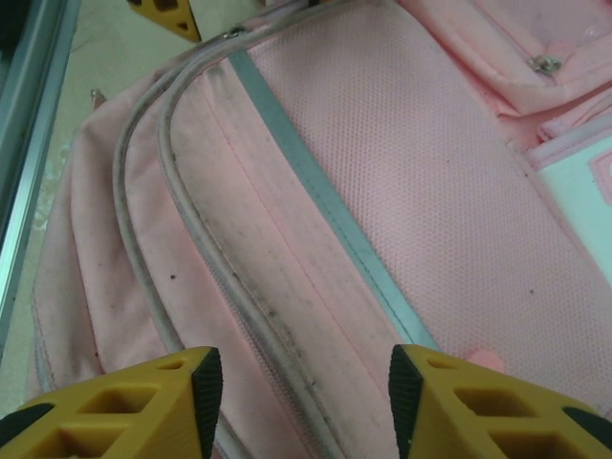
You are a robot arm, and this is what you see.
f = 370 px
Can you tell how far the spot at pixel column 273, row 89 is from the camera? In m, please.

Somewhere near 0.169 m.

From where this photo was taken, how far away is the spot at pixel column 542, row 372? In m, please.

Roughly 0.142 m from the viewpoint.

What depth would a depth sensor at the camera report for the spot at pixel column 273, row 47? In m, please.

Roughly 0.176 m from the viewpoint.

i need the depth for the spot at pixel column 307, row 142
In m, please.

The depth is 0.162 m.

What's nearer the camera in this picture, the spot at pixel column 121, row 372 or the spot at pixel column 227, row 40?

Going with the spot at pixel column 121, row 372.

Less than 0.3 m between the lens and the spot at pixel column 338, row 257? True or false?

true

